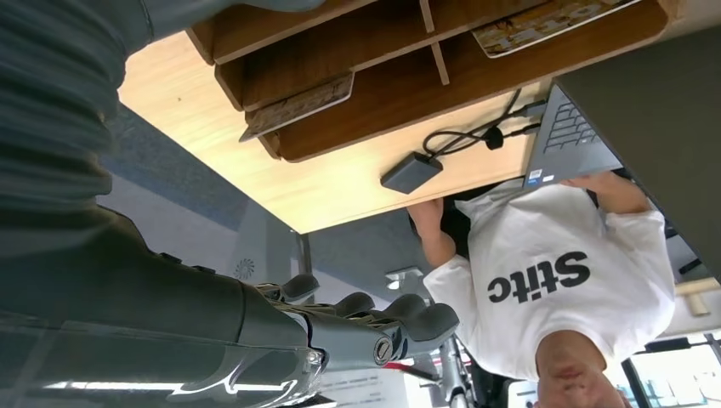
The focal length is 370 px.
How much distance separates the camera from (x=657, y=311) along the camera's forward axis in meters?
0.721

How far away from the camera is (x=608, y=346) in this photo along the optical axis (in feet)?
2.393

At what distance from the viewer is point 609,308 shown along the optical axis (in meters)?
0.743

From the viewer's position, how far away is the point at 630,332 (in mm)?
726

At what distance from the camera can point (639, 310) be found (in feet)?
2.382

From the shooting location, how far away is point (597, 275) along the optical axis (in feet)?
2.533

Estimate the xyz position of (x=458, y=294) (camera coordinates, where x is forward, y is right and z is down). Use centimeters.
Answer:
(97.5, 26.5, 22.9)

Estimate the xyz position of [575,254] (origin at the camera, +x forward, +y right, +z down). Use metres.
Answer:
(0.808, 0.480, 0.102)

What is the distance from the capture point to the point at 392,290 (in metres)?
4.026

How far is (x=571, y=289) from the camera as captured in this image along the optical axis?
784 mm

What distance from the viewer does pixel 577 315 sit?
2.480 ft

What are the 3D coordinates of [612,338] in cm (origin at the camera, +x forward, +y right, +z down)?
(73.0, 51.0, 26.2)
